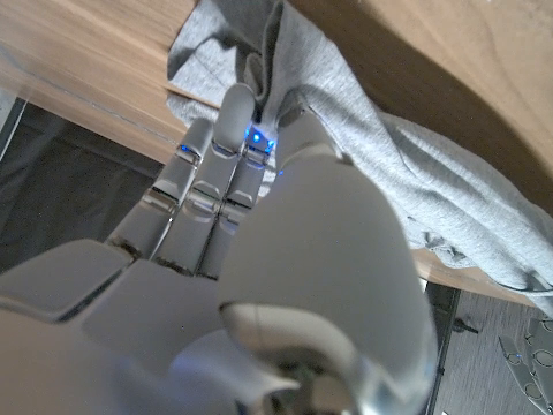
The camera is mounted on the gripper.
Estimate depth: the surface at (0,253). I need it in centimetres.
51.8 centimeters
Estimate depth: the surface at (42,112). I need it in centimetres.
57.0 centimeters
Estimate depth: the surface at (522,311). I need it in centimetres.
185.3 centimeters
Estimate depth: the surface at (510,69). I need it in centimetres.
16.4 centimeters
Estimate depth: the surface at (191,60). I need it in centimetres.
20.3 centimeters
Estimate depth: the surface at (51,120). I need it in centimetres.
57.9 centimeters
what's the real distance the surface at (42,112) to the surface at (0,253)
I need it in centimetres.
34.0 centimeters
